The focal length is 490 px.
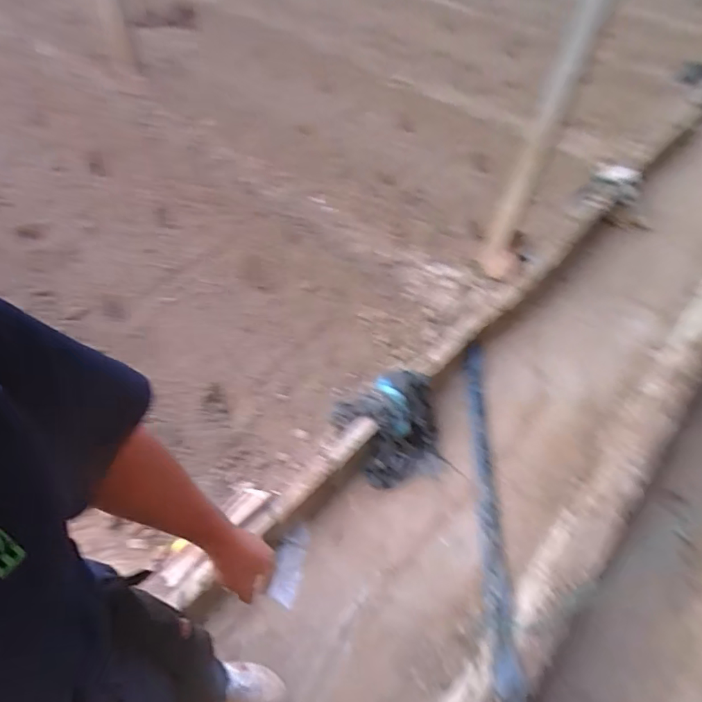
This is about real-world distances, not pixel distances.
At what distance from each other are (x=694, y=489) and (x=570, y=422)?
1.447 feet

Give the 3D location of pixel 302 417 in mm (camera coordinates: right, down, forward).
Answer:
(-179, 253, 1809)

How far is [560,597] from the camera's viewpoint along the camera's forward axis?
1210 mm

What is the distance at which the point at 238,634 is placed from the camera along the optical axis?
4.122 feet

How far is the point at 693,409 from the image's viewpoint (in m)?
1.73

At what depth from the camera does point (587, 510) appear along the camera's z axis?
4.873 feet

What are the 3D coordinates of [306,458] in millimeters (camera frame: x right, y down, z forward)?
(-156, 382, 1711)

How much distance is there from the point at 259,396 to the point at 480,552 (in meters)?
0.96

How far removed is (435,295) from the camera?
2.33 meters

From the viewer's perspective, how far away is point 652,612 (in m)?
1.25

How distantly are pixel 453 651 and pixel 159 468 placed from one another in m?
1.11

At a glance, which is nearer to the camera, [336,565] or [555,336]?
[336,565]

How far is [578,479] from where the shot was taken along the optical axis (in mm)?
1628

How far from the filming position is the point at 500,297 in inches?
85.94

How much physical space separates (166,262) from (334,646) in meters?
1.88

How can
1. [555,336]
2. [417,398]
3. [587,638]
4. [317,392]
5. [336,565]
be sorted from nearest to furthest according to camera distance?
[587,638]
[336,565]
[417,398]
[317,392]
[555,336]

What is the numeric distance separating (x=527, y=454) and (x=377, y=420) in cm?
56.7

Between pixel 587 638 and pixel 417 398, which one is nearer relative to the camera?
pixel 587 638

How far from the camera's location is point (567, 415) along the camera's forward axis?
73.50 inches

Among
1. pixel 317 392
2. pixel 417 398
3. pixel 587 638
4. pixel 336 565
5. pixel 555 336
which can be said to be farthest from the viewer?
pixel 555 336

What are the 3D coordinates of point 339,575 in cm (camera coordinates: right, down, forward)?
(-3.3, 64.0, 135.7)

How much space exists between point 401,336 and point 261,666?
4.340 ft

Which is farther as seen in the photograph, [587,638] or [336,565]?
[336,565]
